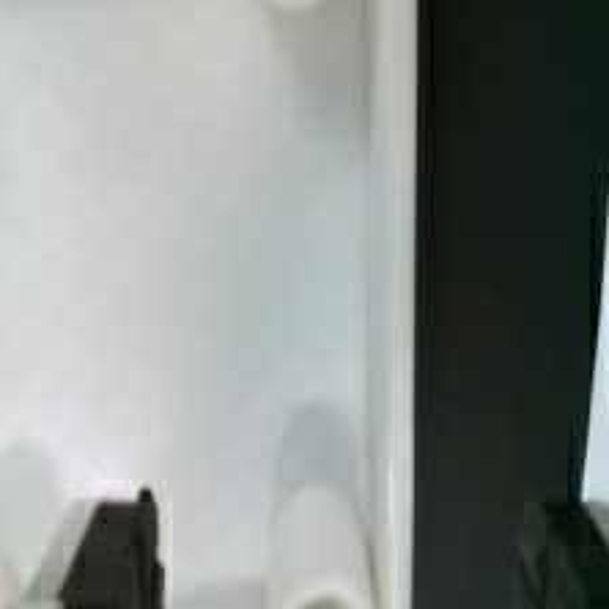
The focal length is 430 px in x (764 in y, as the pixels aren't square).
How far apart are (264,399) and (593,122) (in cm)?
11.8

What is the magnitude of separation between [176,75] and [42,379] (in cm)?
7.1

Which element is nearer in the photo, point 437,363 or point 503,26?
point 503,26

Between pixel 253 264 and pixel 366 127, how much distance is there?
4.3 centimetres

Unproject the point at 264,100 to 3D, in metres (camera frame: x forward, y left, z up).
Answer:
(0.130, 0.012, 0.035)

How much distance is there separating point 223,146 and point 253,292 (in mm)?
27

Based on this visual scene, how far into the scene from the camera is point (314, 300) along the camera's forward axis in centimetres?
14.2

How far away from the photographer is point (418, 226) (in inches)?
5.60

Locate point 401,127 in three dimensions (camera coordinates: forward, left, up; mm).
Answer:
(133, -30, 31)

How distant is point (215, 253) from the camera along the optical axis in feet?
0.45

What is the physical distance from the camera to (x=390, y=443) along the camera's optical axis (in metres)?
0.15

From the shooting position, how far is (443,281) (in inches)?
5.76

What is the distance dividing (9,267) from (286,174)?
0.285 ft

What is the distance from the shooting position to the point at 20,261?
0.441 feet

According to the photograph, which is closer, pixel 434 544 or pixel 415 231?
pixel 415 231

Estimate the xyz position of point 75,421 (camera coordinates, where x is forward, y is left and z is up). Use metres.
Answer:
(0.145, 0.076, -0.022)

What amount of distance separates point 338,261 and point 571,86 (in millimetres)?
79

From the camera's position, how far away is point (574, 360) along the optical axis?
0.504 feet

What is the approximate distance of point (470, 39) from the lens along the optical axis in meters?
0.13

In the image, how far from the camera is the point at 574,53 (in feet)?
0.44

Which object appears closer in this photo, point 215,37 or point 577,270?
point 215,37
